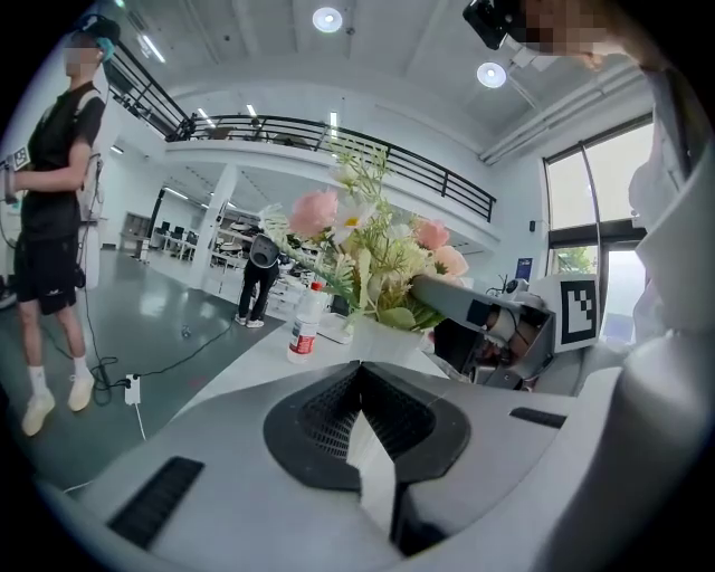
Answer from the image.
excess range of the point at x=234, y=179 relative to the point at x=298, y=341 (cm): 202
the point at x=321, y=187 distance to camera (cm): 286
the point at x=297, y=175 range from camera (cm): 254
depth at the point at x=250, y=170 (cm): 256
est. distance the point at x=298, y=341 to the point at x=321, y=187 (cm): 315
